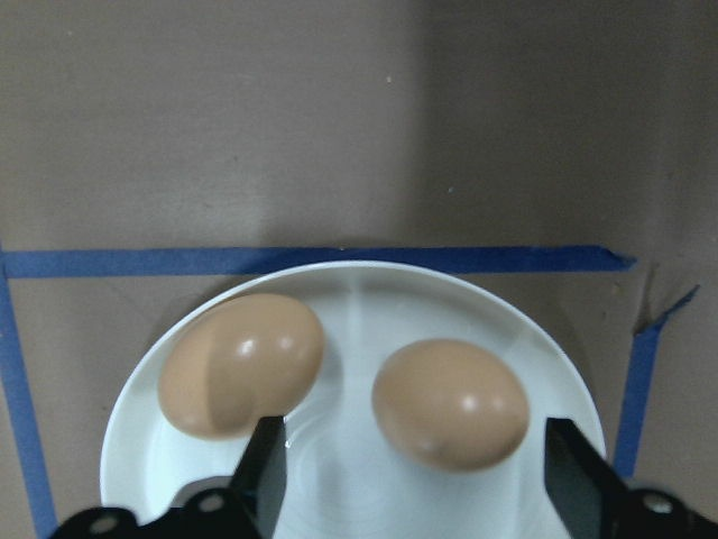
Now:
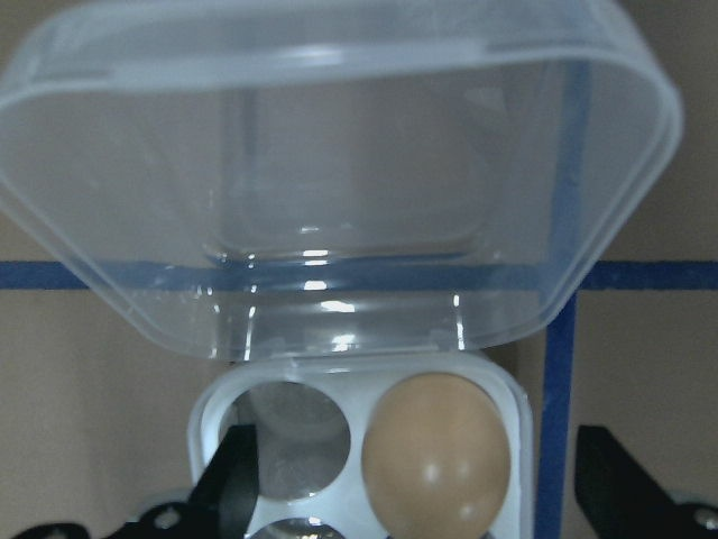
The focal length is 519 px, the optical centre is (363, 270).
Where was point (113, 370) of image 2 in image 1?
out of view
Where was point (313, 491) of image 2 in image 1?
out of view
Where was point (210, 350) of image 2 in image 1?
out of view
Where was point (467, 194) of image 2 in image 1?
out of view
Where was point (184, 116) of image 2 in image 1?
out of view
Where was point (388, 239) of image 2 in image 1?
out of view
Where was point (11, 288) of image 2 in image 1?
out of view
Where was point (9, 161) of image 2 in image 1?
out of view
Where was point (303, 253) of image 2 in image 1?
out of view
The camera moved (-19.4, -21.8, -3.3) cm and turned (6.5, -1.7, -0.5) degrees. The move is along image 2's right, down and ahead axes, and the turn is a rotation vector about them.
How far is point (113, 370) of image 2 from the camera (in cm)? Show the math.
In image 1: out of view, so can't triangulate
Estimated depth ≈ 18.6 cm
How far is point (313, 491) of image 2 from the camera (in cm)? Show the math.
In image 1: out of view, so can't triangulate
Estimated depth ≈ 16.1 cm
